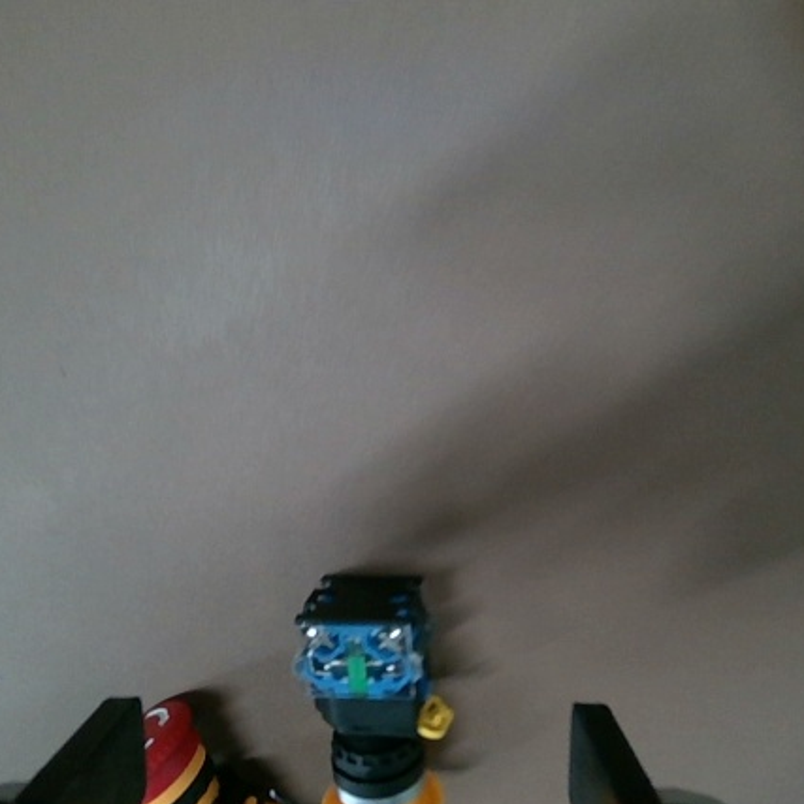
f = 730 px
Q: Tell me how far into the scene the yellow-capped black-blue button at x=366, y=699 sits, measured from the camera.
A: approximately 0.201 meters
